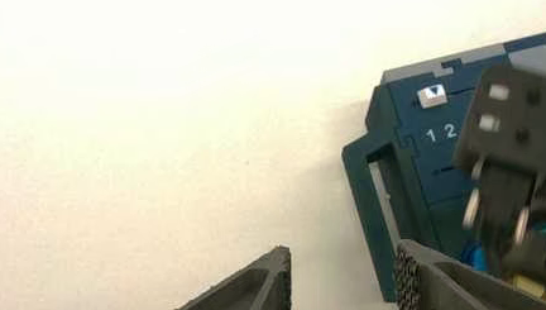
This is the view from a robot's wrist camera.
distance from camera to the spot at pixel (33, 257) in millimetres?
484 mm
Tell me how far into the scene the spot at pixel (381, 276) sits, measured from the camera. Answer in millimetres.
379 mm
How far into the scene is the spot at pixel (62, 56), counting from the camera in millimetres?
539 mm
I want to know how far the spot at pixel (379, 99) is from the camera. Answer in millimetres.
413 mm
What distance is the spot at pixel (109, 37) from the camera at in millimetres?
542 mm
